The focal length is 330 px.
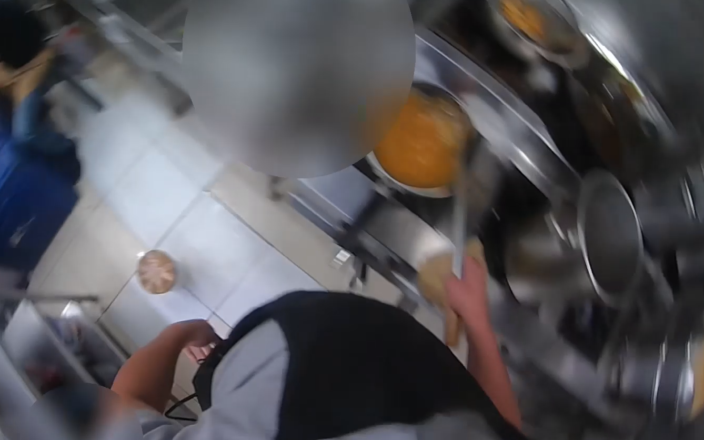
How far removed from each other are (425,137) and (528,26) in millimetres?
455

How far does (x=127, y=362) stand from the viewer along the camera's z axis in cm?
36.8

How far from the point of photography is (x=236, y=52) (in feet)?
3.109

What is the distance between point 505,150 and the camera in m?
0.832

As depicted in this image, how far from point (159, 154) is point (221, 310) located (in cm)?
84.0

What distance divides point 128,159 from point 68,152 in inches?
16.22

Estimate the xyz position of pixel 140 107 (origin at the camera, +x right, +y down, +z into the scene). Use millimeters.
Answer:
(-1100, -568, 1354)

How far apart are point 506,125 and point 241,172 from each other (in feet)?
3.669

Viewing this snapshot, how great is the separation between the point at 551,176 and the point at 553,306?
0.356 meters

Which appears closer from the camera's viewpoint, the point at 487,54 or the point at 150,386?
the point at 150,386

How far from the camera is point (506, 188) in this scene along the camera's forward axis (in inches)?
32.30

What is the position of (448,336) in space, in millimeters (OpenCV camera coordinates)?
(173, 208, 529)

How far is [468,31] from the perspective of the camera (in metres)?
0.763

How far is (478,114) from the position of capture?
33.56 inches

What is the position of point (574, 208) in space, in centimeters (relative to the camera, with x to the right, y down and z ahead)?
(45.3, -0.7, 54.3)

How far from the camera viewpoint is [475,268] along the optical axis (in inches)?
22.26

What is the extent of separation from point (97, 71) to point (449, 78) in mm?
1786

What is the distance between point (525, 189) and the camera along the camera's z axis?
808mm

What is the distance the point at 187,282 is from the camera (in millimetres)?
1262
